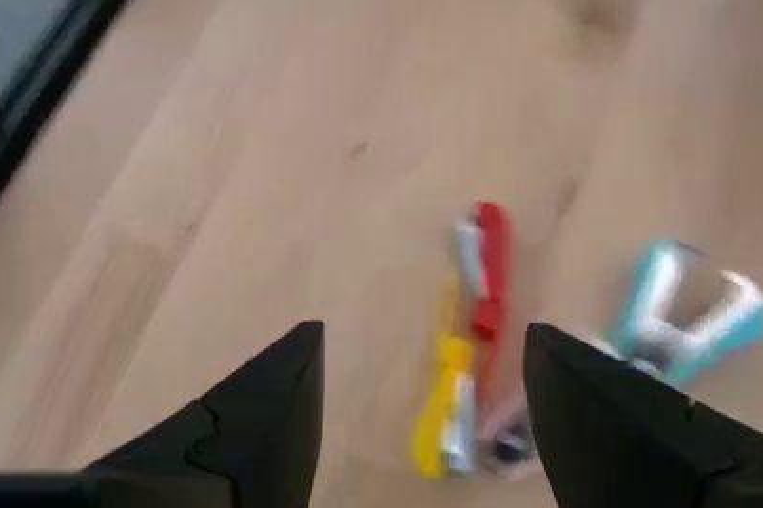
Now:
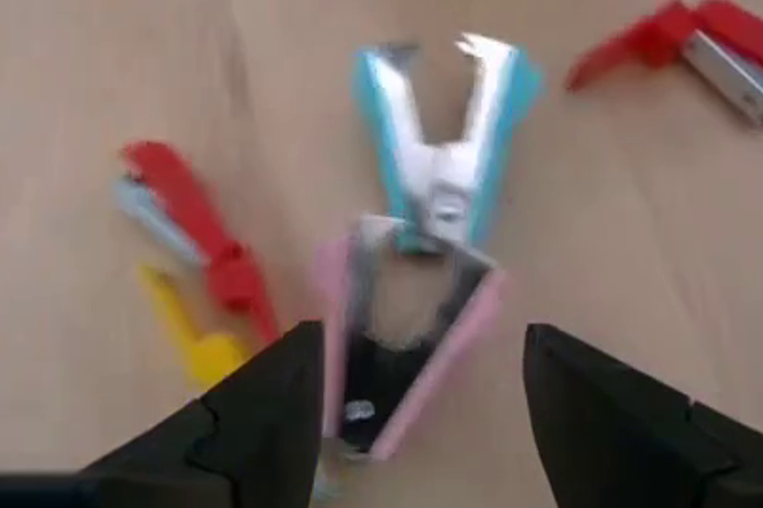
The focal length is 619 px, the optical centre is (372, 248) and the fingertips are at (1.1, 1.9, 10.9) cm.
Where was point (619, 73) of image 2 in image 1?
out of view
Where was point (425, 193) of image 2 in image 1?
[638, 348]
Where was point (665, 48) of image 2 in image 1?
out of view
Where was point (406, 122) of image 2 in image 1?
[657, 299]
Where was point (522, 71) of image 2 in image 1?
[759, 318]
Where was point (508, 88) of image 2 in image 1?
[741, 323]
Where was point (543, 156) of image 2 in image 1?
[735, 379]
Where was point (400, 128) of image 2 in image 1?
[651, 300]
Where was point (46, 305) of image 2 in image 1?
[377, 258]
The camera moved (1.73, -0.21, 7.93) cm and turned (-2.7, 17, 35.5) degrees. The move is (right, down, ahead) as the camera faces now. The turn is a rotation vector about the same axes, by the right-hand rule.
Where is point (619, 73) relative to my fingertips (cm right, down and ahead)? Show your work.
Same point in image 1: out of view, so can't triangulate
Estimated depth: about 17.7 cm
Right of the camera = (x - centre x) * depth / focal length = (619 - 372) * 17.7 / 619 = 7.1 cm
Down from the camera = (y - centre y) * depth / focal length = (73 - 248) * 17.7 / 619 = -5.0 cm
Offset = (right, down, depth) - fingertips = (7.1, -5.0, 17.7) - (1.1, 1.9, 10.9) = (6.0, -6.9, 6.8) cm
Is that point where the fingertips would close? no
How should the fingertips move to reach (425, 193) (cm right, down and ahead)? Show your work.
Same point in image 1: (638, 348)
Lens distortion: small, but there's too little parallax to triangulate reliably
Estimated depth: about 15.5 cm
Right of the camera = (x - centre x) * depth / focal length = (425 - 372) * 15.5 / 619 = 1.3 cm
Down from the camera = (y - centre y) * depth / focal length = (193 - 248) * 15.5 / 619 = -1.4 cm
Offset = (right, down, depth) - fingertips = (1.3, -1.4, 15.5) - (1.1, 1.9, 10.9) = (0.2, -3.3, 4.6) cm
Is that point where the fingertips would close? no
